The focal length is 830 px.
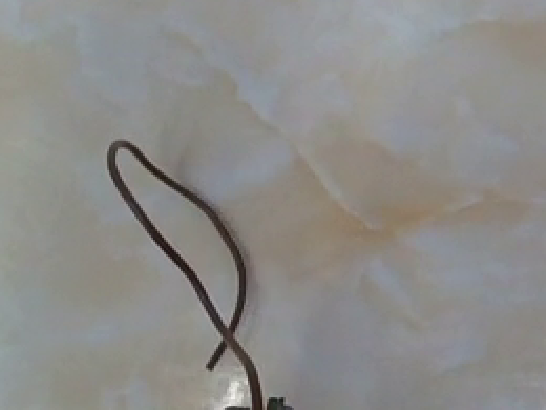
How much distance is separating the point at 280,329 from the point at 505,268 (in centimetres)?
5.5

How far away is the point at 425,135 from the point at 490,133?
1.5 centimetres

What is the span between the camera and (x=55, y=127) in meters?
0.207

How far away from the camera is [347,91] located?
7.97 inches

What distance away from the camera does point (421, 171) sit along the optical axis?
0.649 ft

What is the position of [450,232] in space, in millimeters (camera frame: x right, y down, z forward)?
(42, 7, 195)

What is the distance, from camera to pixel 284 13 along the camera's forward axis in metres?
0.207

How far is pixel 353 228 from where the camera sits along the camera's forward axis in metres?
0.197

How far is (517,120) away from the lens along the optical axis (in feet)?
0.649

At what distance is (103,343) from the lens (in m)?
0.197

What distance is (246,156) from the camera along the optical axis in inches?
7.95

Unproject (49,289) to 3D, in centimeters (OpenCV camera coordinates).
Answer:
(-5.5, 2.1, 20.1)

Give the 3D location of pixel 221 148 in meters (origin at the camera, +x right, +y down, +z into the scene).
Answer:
(-0.012, -0.013, 0.203)

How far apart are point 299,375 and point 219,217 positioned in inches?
1.67

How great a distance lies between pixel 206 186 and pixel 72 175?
33 mm

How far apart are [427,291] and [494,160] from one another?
0.114 feet

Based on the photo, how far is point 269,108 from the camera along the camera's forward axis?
203 mm

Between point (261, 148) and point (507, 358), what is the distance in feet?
0.251
